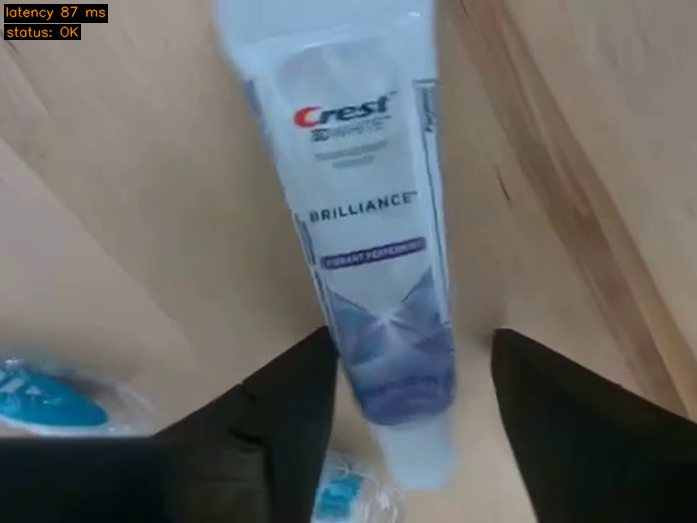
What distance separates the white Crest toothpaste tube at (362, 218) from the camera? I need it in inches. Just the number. 3.0
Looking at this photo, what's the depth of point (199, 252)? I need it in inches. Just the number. 4.2
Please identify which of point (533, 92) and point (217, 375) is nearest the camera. point (533, 92)
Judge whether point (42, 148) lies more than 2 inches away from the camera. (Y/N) Y.
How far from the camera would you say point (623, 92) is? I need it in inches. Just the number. 3.6
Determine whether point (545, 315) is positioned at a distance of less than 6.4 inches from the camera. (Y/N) Y.
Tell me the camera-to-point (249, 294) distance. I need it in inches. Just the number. 4.3
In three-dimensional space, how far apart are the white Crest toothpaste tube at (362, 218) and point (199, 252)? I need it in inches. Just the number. 1.8
